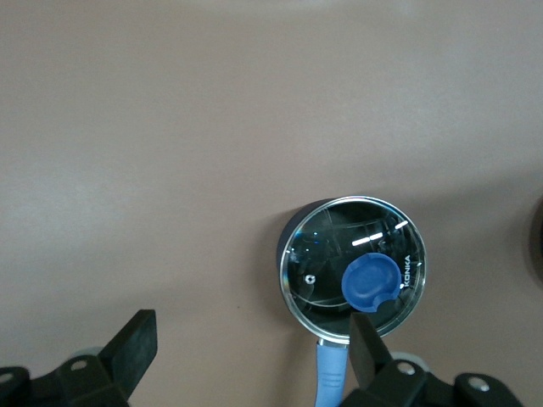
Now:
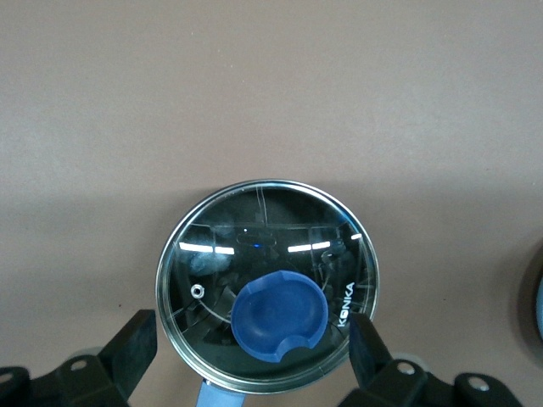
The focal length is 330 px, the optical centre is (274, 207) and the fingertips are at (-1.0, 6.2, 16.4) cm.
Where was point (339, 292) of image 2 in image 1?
[401, 262]
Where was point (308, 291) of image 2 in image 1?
[386, 263]
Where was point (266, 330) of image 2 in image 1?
[364, 292]
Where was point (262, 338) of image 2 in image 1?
[363, 298]
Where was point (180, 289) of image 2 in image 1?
[296, 281]
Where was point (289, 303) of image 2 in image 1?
[375, 273]
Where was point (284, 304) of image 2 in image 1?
[372, 274]
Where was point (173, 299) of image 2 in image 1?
[291, 289]
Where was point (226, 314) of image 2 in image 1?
[332, 290]
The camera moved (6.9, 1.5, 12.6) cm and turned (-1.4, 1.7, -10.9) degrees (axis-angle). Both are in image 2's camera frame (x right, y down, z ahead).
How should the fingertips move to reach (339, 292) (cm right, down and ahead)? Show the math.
Same point in image 1: (401, 262)
Lens distortion: small
Corrected for the turn = (401, 262) rotated by (1.4, -1.7, 10.9) degrees = (378, 275)
Parallax in x = 378 - 339 = 39 px
Pixels from centre = 378 - 274 = 104 px
Depth = (focal length * move right - pixels from centre * move ahead) / parallax = (330 * 6.9 - 104 * 12.6) / 39 = (2277 - 1310.4) / 39 = 966.6 / 39 = 24.8 cm
Right of the camera = (x - centre x) * depth / focal length = (339 - 274) * 24.8 / 330 = 4.9 cm
Down from the camera = (y - centre y) * depth / focal length = (292 - 207) * 24.8 / 330 = 6.4 cm
From the fingertips = (right, down, depth) - fingertips = (4.9, 6.4, 24.8) - (-1.0, 6.2, 16.4) = (5.9, 0.2, 8.4) cm
If I closed now, would that point be between the fingertips? no
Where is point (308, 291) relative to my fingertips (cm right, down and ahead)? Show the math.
Same point in image 1: (386, 263)
Lens distortion: small
Corrected for the turn = (386, 263) rotated by (1.4, -1.7, 10.9) degrees = (363, 273)
Parallax in x = 363 - 308 = 55 px
Pixels from centre = 363 - 274 = 89 px
Depth = (focal length * move right - pixels from centre * move ahead) / parallax = (330 * 6.9 - 89 * 12.6) / 55 = (2277 - 1121.4) / 55 = 1155.6 / 55 = 21.0 cm
Right of the camera = (x - centre x) * depth / focal length = (308 - 274) * 21.0 / 330 = 2.2 cm
Down from the camera = (y - centre y) * depth / focal length = (291 - 207) * 21.0 / 330 = 5.3 cm
From the fingertips = (right, down, depth) - fingertips = (2.2, 5.3, 21.0) - (-1.0, 6.2, 16.4) = (3.2, -0.9, 4.6) cm
If I closed now, would that point be between the fingertips? no
